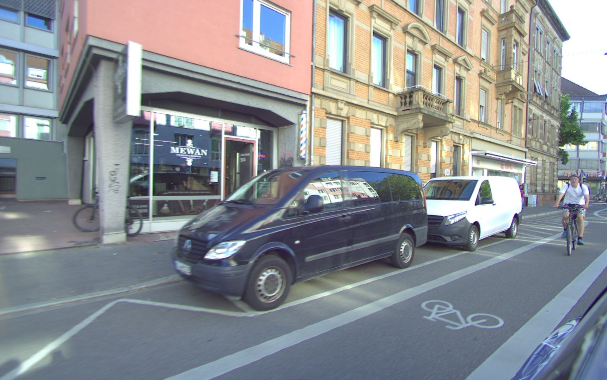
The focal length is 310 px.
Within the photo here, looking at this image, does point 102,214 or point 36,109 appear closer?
point 102,214

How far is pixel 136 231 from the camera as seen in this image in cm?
754

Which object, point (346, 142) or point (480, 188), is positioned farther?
point (346, 142)

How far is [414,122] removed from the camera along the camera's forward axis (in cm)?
1278

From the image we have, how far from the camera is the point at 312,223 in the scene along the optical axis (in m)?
4.31

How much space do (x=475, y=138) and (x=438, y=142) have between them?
13.3 feet

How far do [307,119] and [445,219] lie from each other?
16.3ft

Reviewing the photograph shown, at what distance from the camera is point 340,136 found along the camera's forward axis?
11.7 meters

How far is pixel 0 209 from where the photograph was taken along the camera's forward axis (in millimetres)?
11857

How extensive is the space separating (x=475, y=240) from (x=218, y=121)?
7577 millimetres

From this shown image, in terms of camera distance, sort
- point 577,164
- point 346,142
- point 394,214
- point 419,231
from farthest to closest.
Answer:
1. point 577,164
2. point 346,142
3. point 419,231
4. point 394,214

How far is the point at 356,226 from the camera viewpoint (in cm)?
490

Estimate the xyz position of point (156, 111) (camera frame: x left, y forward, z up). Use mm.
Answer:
(3699, 8119, 1863)

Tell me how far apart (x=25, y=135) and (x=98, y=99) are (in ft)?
51.0

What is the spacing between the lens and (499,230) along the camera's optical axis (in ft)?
29.7

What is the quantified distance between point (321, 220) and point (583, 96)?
67.0 metres

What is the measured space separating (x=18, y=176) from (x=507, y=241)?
68.1ft

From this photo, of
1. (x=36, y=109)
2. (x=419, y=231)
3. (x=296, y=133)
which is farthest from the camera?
(x=36, y=109)

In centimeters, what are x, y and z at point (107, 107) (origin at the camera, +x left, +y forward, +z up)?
(405, 661, 159)

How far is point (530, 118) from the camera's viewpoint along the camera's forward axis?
1012 inches

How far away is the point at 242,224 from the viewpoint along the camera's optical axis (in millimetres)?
3890

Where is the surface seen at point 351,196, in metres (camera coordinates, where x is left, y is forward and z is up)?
(-0.82, 4.93, -0.16)
